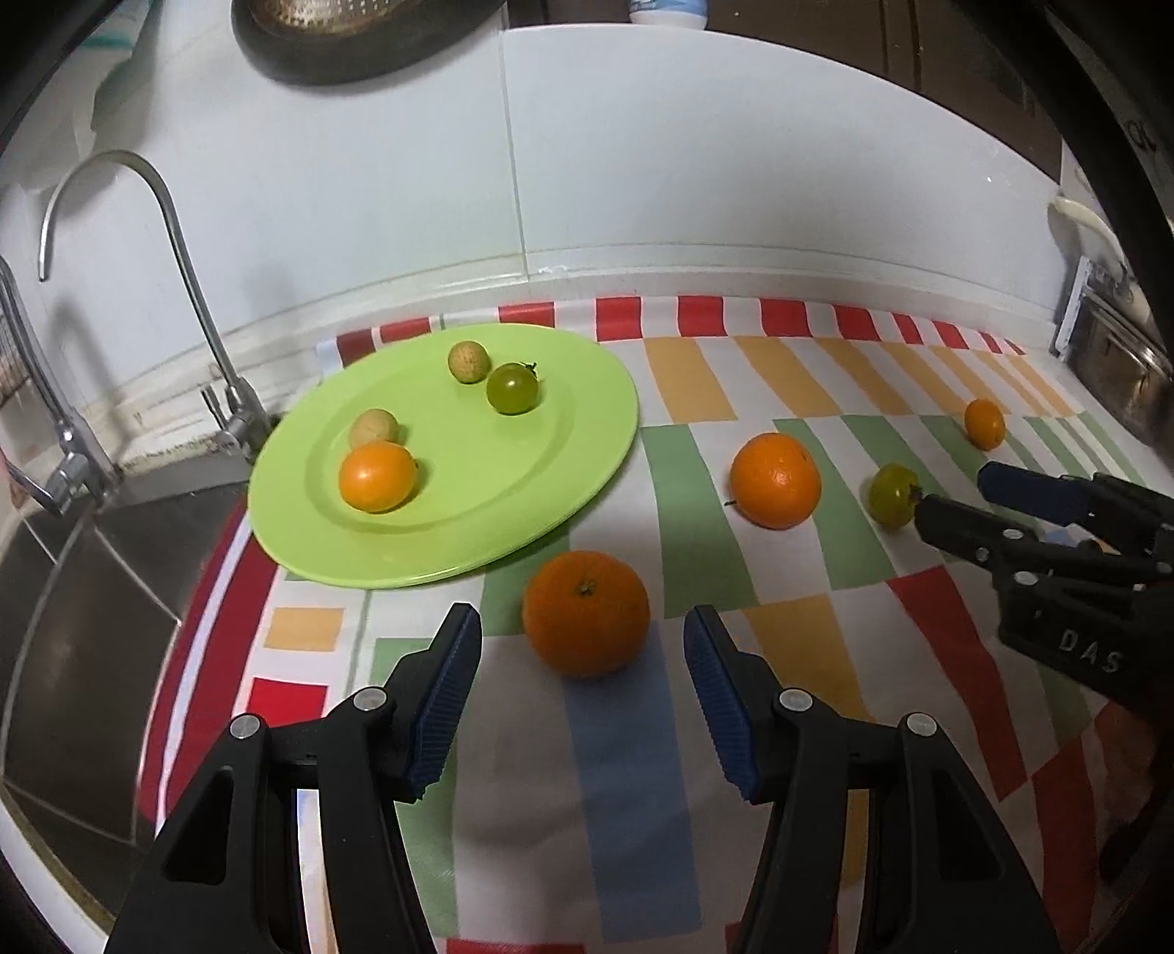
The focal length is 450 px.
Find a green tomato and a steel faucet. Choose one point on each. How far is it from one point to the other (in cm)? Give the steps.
Green tomato: pixel (511, 389), depth ≈ 23.1 cm
Steel faucet: pixel (246, 428), depth ≈ 25.2 cm
Difference in the image plane ≈ 20.0 cm
Depth difference = 25.2 - 23.1 = 2.1 cm
Total distance = sqrt(difference in the image plane^2 + depth difference^2) = sqrt(20.0^2 + 2.1^2) = 20.1 cm
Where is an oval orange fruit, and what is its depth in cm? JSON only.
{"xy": [776, 485], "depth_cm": 16.2}
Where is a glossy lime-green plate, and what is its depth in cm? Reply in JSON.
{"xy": [499, 481], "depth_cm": 20.7}
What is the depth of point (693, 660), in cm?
9.8
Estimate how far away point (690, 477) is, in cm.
20.7
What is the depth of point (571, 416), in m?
0.230
